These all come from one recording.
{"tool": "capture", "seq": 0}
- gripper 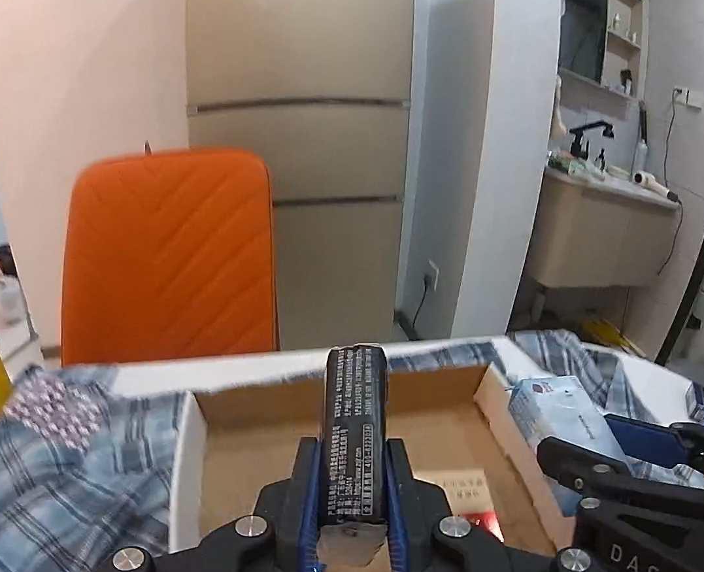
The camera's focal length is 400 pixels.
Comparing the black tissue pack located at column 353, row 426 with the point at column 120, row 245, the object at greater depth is the point at column 120, row 245.
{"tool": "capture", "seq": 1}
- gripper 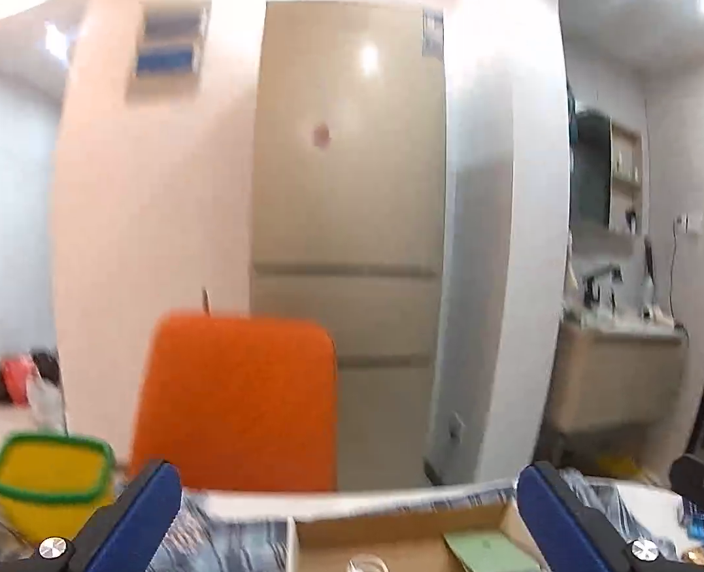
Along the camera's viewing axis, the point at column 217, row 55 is 137.3 centimeters out.
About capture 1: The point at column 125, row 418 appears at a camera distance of 147.1 centimeters.
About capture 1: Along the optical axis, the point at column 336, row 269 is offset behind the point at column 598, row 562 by 97.7 centimeters.
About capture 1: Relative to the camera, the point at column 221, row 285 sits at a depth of 148.1 centimeters.
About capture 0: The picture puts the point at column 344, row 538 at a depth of 9.1 centimeters.
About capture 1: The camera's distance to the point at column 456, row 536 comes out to 34.9 centimeters.
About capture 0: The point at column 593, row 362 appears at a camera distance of 36.9 centimeters.
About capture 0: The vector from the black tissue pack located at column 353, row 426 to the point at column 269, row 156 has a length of 86.2 centimeters.
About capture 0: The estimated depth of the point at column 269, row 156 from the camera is 87.8 centimeters.
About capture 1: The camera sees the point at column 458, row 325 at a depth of 153.3 centimeters.
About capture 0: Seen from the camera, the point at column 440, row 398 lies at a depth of 31.5 centimeters.
